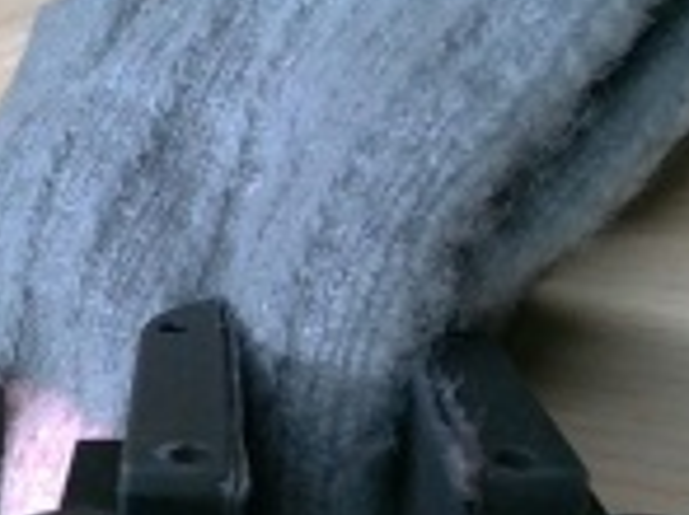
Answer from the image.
Seen from the camera, the gloves at (433,100) lies at a depth of 9.2 centimeters.
Along the camera's viewing axis, the surface at (227,507) is 7.0 centimeters out.
Looking through the camera, the surface at (358,250) is about 9.1 centimeters away.
